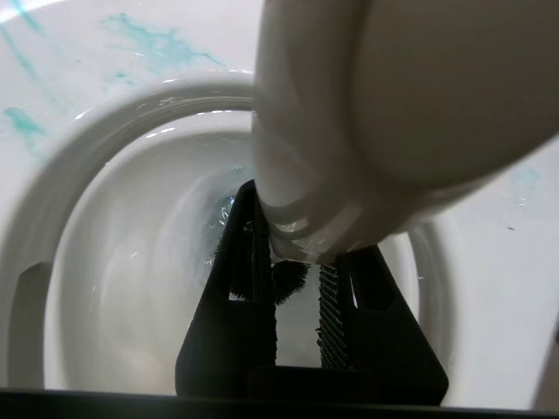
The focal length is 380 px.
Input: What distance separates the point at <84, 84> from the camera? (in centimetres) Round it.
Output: 21 centimetres from the camera.
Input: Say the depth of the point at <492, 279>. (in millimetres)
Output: Around 227 millimetres.
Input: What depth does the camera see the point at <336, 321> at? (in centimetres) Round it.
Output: Roughly 9 centimetres from the viewpoint.
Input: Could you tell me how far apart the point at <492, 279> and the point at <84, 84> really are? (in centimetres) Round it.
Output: That's roughly 26 centimetres.
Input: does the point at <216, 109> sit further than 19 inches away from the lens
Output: No.
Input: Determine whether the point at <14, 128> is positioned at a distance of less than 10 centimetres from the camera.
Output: No.
